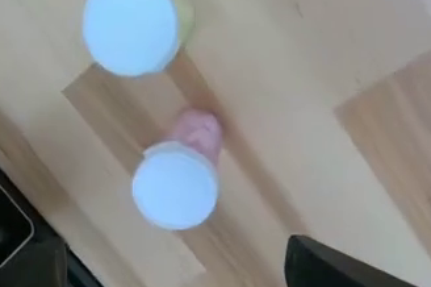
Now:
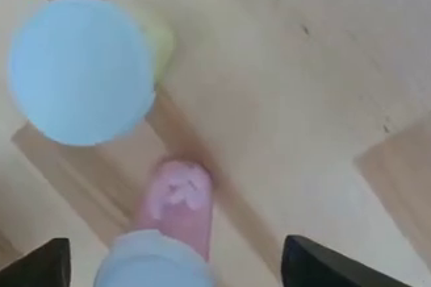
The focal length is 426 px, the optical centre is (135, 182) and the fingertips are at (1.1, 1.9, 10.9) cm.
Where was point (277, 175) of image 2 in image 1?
[274, 124]
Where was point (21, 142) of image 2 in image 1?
[70, 95]
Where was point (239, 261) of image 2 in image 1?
[242, 196]
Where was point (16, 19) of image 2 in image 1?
out of view
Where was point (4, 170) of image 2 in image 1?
[55, 118]
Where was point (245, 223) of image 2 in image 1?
[247, 164]
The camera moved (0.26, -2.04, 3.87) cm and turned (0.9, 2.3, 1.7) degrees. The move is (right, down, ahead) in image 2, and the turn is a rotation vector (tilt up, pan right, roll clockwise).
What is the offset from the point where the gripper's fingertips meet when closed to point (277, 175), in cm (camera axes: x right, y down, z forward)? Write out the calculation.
Same point in image 1: (274, 124)
Lens distortion: small
With the camera's turn undone = (274, 124) rotated by (-0.9, -2.3, -1.7) degrees = (253, 128)
Parallax in y = 128 − 175 = -47 px
Pixels from centre = 128 − 182 = -54 px
Depth = (focal length × move down − pixels from centre × move ahead) ÷ parallax = (426 × (-2.04) − (-54) × 3.87) ÷ (-47) = (-869.04 − (-208.98)) ÷ (-47) = -660.06 ÷ (-47) = 14.0 cm
Right of the camera = (x − centre x) × depth ÷ focal length = (277 − 135) × 14.0 ÷ 426 = 4.7 cm
Down from the camera = (y − centre y) × depth ÷ focal length = (175 − 182) × 14.0 ÷ 426 = -0.2 cm
From the fingertips = (right, down, depth) − fingertips = (4.7, -0.2, 14.0) − (1.1, 1.9, 10.9) = (3.6, -2.1, 3.1) cm
Would closing now pinch that exact spot? no
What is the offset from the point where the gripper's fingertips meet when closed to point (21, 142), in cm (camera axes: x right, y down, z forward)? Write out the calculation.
Same point in image 1: (70, 95)
Lens distortion: small
With the camera's turn undone = (70, 95) rotated by (-0.9, -2.3, -1.7) degrees = (50, 104)
Parallax in y = 104 − 142 = -38 px
Pixels from centre = 104 − 182 = -78 px
Depth = (focal length × move down − pixels from centre × move ahead) ÷ parallax = (426 × (-2.04) − (-78) × 3.87) ÷ (-38) = (-869.04 − (-301.86)) ÷ (-38) = -567.18 ÷ (-38) = 14.9 cm
Right of the camera = (x − centre x) × depth ÷ focal length = (21 − 135) × 14.9 ÷ 426 = -4.0 cm
Down from the camera = (y − centre y) × depth ÷ focal length = (142 − 182) × 14.9 ÷ 426 = -1.4 cm
From the fingertips = (right, down, depth) − fingertips = (-4.0, -1.4, 14.9) − (1.1, 1.9, 10.9) = (-5.1, -3.3, 4.0) cm
Would closing now pinch that exact spot? no
